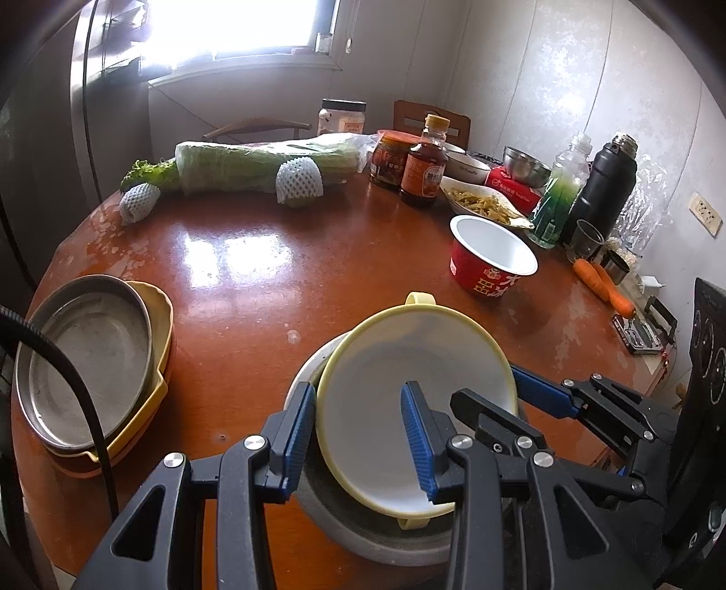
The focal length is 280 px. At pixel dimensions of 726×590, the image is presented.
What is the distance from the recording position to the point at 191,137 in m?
0.93

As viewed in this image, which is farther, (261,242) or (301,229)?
(301,229)

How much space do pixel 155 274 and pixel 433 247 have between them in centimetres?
33.2

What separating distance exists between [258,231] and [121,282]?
18.1 centimetres

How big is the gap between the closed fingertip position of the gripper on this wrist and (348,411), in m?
0.01

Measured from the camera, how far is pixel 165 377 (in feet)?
0.46

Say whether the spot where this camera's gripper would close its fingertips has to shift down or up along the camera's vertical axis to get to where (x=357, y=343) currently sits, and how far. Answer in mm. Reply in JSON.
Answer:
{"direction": "up", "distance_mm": 22}

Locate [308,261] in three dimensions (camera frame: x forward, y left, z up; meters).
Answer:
(0.281, 0.054, 0.058)

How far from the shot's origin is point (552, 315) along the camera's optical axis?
294 mm

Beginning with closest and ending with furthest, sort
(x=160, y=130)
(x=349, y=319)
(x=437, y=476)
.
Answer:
(x=437, y=476)
(x=349, y=319)
(x=160, y=130)

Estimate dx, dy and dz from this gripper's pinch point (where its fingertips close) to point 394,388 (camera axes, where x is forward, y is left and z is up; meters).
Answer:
(0.024, -0.019, -0.006)

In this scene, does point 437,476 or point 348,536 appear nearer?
point 437,476

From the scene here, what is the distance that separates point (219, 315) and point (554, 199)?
1.681ft

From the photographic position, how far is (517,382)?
5.66 inches

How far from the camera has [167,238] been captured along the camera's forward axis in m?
0.28

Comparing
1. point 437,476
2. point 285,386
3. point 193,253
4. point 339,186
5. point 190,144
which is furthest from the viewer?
point 339,186

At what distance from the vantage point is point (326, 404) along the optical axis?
0.12 m

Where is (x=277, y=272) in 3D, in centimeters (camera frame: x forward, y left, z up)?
(26.3, 8.2, 4.5)

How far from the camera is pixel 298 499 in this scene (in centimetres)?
10.5

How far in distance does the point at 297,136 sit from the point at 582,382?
53.83 inches

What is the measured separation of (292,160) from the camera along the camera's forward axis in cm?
30.8

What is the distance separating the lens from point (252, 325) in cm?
21.7

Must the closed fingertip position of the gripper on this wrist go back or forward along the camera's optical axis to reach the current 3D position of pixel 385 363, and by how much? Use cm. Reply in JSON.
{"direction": "forward", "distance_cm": 2.3}

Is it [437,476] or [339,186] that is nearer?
[437,476]

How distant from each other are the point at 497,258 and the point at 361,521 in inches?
12.63

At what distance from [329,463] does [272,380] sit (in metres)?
0.09

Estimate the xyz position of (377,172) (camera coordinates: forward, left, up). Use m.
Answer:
(0.441, -0.029, 0.253)
